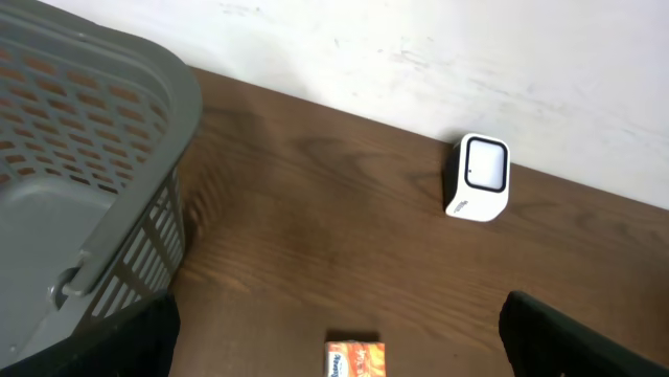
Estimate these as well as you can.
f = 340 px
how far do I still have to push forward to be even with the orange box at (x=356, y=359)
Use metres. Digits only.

0.202

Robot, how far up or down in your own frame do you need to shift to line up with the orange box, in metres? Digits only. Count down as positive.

+0.287

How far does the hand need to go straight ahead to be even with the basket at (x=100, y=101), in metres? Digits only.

0.237

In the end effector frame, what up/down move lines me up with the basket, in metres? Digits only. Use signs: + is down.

-0.009

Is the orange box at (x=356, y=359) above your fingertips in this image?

no

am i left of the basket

no

